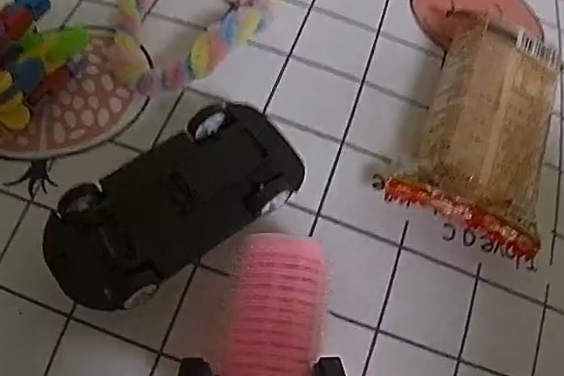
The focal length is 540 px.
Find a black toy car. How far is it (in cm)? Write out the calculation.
Location: (114, 238)
Endpoints: (57, 280), (274, 127)
Size in pixels = √((274 − 57)² + (280 − 127)²) = 266 px
Real size ≈ 7.4 cm
Depth = focal length × real size / size in pixels = 540 × 7.4 / 266 = 15.0 cm
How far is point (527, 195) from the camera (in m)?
0.158
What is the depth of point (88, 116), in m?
0.177
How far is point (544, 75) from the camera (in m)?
0.174
